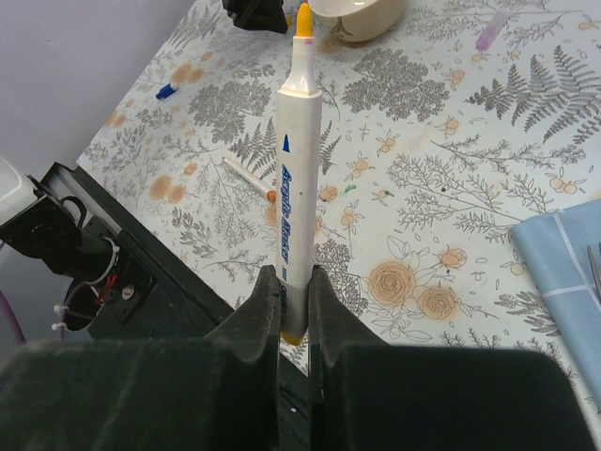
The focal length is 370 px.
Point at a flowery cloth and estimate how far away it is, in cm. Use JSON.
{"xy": [454, 141], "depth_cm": 34.3}
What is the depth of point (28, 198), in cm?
37.9
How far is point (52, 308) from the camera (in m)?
0.534
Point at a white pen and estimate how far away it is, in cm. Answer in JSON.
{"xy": [299, 94], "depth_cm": 9.4}
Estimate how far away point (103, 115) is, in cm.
69.9
